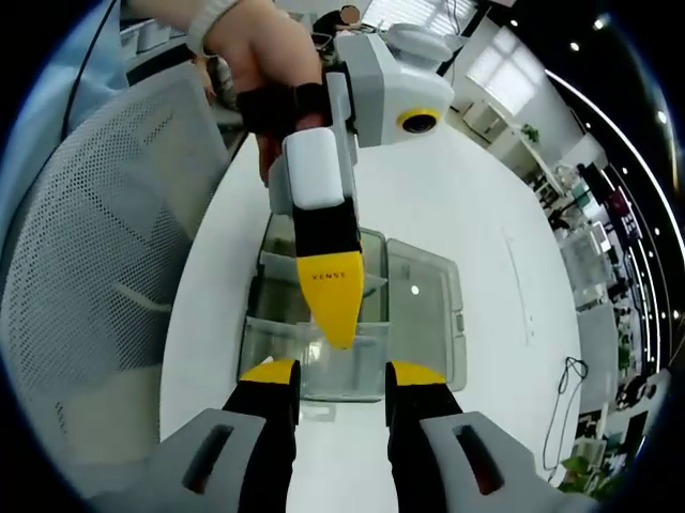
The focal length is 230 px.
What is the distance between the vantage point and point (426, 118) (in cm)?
10.9

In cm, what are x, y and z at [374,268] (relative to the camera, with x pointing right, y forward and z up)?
(3.2, 23.2, -0.7)

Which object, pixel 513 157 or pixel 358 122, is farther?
pixel 513 157

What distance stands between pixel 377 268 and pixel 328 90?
0.174 m

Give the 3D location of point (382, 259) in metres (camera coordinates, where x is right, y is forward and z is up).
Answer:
(0.040, 0.225, 0.003)

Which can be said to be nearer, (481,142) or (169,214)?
(169,214)

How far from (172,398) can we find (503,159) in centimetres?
408.5

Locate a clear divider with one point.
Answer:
(308, 347)

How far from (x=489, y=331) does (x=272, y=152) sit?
36.9 centimetres

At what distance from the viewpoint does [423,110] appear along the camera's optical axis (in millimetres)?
102

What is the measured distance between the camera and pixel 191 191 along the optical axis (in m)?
0.214

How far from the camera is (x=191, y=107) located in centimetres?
16.3

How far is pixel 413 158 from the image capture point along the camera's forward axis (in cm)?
41.6

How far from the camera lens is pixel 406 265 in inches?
9.77

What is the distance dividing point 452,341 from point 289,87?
11.08 inches

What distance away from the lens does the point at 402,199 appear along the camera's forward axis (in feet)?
1.120

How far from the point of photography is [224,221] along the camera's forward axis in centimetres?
22.4

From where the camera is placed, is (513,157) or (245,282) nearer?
(245,282)
